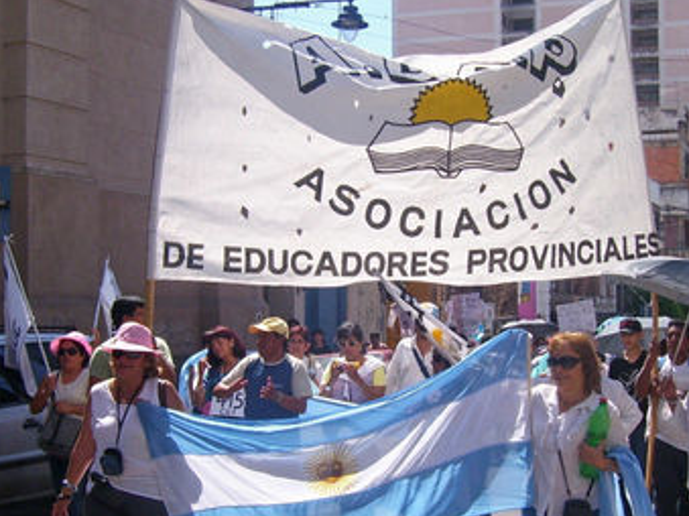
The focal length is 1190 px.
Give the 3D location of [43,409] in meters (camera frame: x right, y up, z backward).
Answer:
(-2.43, -1.23, -9.61)

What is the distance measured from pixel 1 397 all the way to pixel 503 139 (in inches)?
189

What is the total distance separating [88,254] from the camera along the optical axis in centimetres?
1900

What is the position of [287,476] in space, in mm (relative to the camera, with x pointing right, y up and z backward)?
(-316, -1212, -6557)

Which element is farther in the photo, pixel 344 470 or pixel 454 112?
pixel 454 112

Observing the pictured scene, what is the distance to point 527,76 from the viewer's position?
7.97 metres

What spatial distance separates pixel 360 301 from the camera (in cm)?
3057

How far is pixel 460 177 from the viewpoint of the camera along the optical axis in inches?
301

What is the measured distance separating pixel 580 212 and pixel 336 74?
1806mm

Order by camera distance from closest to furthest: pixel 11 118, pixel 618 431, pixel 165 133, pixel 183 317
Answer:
pixel 618 431
pixel 165 133
pixel 11 118
pixel 183 317

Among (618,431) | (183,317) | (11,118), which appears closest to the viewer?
(618,431)

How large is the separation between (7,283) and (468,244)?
14.8ft

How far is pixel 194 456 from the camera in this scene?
21.1 ft

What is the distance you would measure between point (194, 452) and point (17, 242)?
12.4m

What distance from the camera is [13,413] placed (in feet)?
32.4

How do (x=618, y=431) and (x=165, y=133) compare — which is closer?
(x=618, y=431)

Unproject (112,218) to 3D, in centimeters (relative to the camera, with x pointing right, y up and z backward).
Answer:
(-396, 67, -2043)

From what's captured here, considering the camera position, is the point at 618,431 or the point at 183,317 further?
the point at 183,317

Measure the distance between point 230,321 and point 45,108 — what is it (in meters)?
6.18

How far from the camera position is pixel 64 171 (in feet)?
61.2

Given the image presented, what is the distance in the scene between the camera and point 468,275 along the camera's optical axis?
24.2 ft

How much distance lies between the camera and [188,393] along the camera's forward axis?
967 cm

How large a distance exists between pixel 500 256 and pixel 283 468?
1.99 metres
